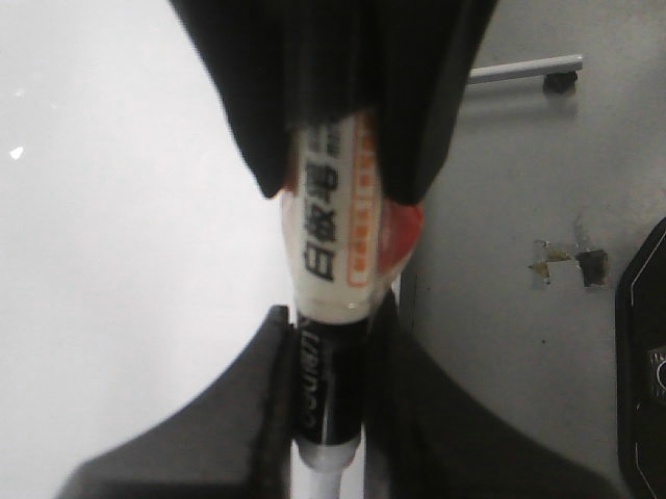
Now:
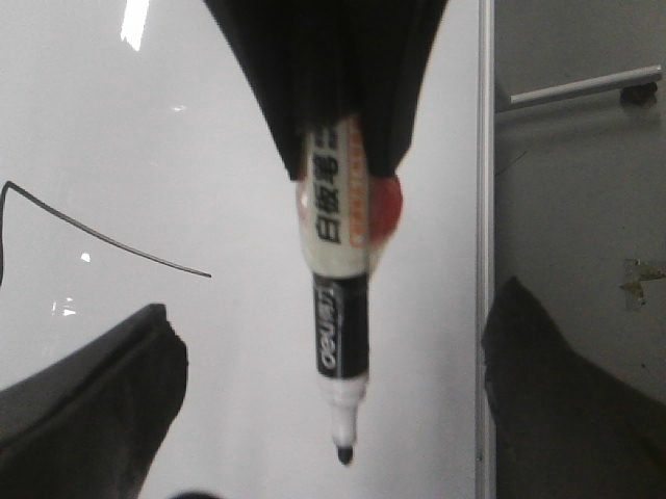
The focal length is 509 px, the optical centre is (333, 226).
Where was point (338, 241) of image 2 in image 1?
moved
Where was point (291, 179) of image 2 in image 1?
moved
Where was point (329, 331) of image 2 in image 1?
moved
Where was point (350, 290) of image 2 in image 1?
moved
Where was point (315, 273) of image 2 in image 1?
moved
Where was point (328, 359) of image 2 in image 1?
moved
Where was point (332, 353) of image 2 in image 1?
moved
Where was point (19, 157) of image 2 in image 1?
out of view
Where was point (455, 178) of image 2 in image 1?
hidden
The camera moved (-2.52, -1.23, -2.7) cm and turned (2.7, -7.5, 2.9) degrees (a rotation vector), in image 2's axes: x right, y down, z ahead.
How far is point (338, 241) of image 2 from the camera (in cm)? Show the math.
In image 1: it moved, so can't triangulate
Estimated depth ≈ 12.7 cm
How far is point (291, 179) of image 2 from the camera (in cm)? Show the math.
In image 1: it moved, so can't triangulate
Estimated depth ≈ 13.6 cm
